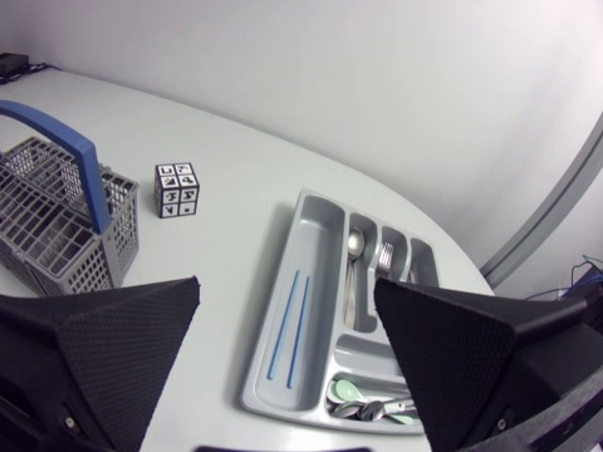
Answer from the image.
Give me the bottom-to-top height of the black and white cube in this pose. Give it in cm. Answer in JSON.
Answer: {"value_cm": 6}
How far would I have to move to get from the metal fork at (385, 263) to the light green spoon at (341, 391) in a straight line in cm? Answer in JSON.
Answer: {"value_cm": 26}
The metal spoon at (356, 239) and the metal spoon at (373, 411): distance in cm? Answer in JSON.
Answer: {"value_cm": 29}
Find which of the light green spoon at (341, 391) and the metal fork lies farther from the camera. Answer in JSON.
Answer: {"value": "metal fork"}
